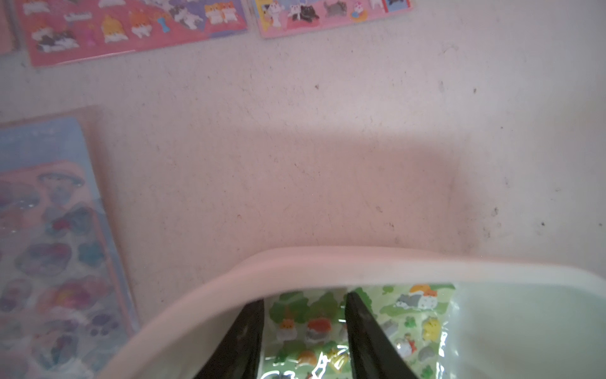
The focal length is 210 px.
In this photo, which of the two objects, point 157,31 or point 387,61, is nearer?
point 157,31

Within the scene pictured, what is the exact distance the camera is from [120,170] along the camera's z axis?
0.095 metres

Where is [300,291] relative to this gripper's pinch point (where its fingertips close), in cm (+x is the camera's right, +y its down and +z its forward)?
(-0.2, -0.4, 0.4)

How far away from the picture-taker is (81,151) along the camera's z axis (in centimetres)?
9.3

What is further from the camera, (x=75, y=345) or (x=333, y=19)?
(x=333, y=19)

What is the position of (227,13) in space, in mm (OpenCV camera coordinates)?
(-39, -83, 108)

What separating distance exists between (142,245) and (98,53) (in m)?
0.084

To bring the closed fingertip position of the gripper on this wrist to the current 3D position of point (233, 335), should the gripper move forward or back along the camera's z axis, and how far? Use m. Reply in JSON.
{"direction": "back", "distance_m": 0.026}

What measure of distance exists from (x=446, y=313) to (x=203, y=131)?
160mm

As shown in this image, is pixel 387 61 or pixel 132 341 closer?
pixel 132 341

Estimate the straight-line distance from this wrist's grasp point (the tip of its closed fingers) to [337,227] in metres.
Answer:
0.040

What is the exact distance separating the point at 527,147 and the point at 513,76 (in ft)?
0.151

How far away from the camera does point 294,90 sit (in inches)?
4.44

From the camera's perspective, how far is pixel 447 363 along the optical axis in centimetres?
12.3

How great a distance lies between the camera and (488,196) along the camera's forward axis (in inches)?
5.25

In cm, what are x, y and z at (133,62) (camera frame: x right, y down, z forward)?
(-7.9, -5.4, 9.9)

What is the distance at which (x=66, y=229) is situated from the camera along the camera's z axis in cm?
9.1

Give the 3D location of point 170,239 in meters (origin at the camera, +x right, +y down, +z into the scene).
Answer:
(-0.062, 0.023, 0.098)

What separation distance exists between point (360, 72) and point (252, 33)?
0.062 metres

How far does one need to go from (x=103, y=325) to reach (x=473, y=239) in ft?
0.646

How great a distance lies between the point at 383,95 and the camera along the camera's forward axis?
0.402 feet

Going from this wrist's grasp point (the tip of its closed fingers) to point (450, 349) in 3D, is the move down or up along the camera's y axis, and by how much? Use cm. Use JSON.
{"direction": "down", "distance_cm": 3.8}

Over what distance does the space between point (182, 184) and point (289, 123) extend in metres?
0.060

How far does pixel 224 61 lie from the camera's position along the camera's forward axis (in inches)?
4.20

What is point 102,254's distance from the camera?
9.3 centimetres
